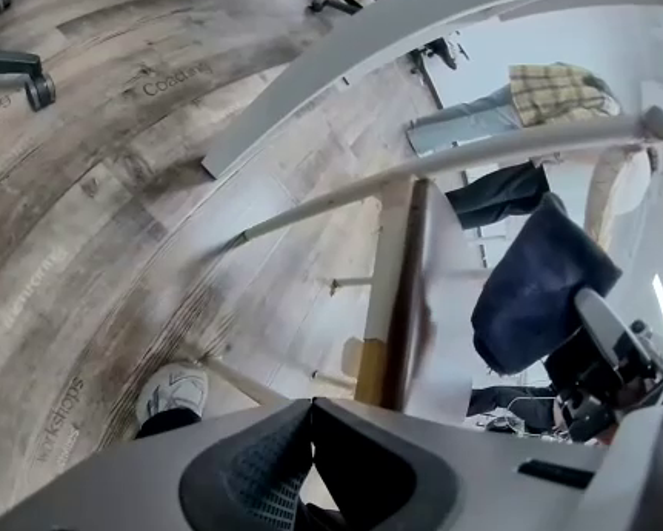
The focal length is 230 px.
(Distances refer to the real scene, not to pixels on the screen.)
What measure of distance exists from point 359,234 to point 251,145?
573 mm

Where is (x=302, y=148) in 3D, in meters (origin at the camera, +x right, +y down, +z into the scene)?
(-0.087, -0.371, 0.699)

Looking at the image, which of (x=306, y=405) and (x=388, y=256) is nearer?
(x=306, y=405)

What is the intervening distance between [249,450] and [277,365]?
1.765 ft

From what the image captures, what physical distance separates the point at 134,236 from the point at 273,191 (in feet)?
1.160

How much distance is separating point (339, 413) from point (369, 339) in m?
0.130

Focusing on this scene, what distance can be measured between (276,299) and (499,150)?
52.3 centimetres

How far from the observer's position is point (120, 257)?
12.48 inches

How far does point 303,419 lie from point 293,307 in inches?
20.91

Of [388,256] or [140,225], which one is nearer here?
[388,256]

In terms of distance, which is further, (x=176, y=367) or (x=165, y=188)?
(x=165, y=188)

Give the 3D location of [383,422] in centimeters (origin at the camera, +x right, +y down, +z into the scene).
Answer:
(2.1, 6.0, 7.7)

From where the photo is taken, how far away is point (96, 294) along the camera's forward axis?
27.8cm

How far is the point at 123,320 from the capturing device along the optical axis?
308 millimetres

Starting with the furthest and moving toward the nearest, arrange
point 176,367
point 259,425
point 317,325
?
point 317,325, point 176,367, point 259,425

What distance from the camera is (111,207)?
0.310m

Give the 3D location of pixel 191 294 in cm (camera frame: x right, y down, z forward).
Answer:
(-27.8, 5.4, 41.1)

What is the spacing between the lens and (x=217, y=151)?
404 millimetres

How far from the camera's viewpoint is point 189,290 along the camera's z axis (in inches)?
16.12

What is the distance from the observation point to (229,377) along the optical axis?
340 millimetres

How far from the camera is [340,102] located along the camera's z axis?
2.994ft

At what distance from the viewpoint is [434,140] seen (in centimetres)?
150.2

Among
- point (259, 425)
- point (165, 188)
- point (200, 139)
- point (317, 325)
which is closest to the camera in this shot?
point (259, 425)
